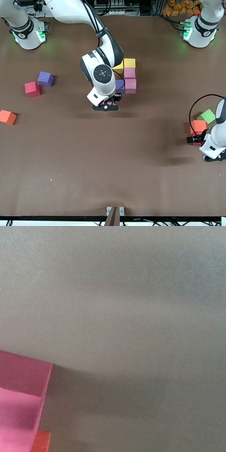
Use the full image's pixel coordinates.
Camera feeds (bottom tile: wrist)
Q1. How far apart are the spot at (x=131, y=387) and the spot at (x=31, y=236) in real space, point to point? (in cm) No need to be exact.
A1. 13cm

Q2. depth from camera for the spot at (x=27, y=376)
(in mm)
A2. 203mm

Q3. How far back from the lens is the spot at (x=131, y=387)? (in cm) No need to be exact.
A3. 25cm

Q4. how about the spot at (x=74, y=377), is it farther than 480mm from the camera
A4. No

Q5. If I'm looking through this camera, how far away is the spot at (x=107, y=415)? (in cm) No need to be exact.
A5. 25cm

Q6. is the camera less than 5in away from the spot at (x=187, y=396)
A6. No

